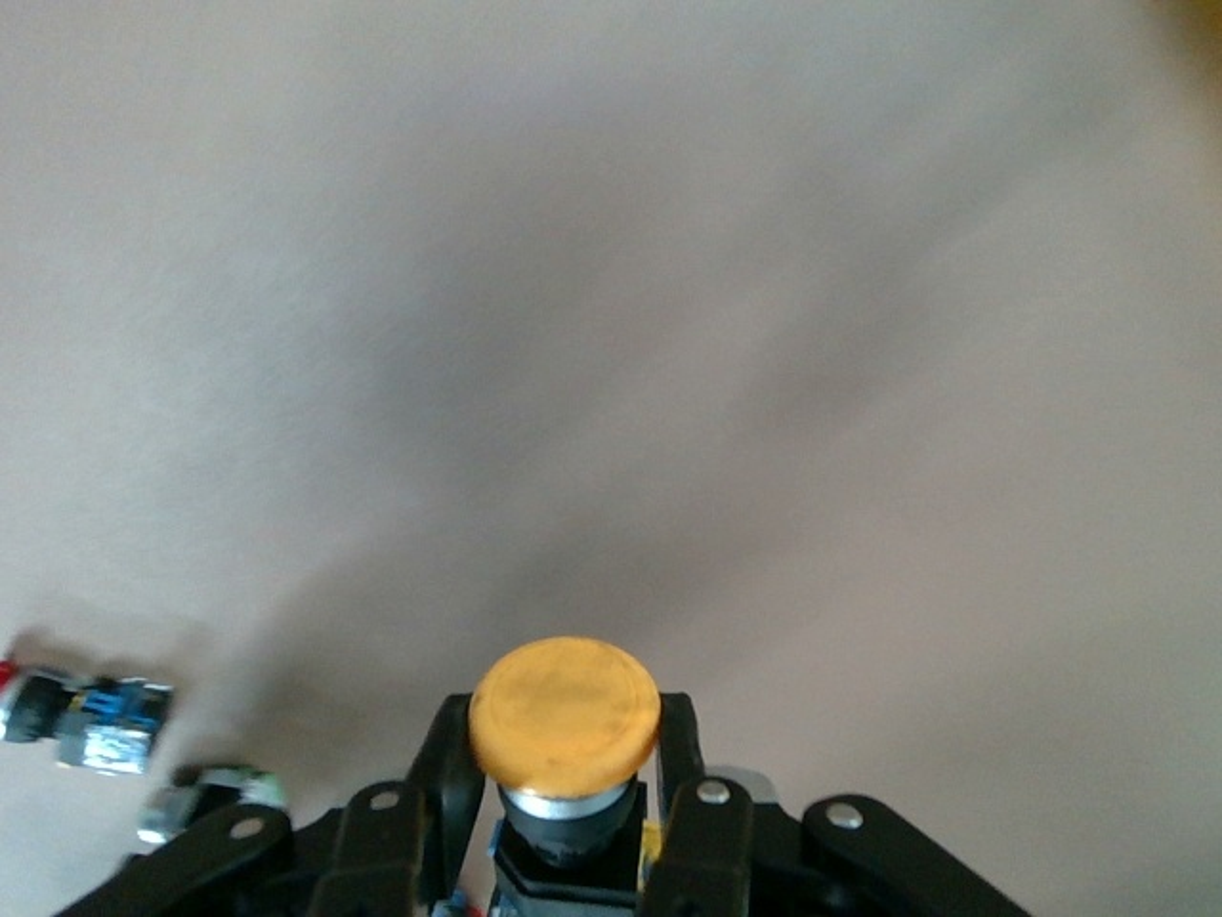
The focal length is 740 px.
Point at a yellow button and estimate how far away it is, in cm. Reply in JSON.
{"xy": [566, 711], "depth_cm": 14.5}
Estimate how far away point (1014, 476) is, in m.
0.290
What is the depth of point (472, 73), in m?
0.211
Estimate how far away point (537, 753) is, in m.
0.138
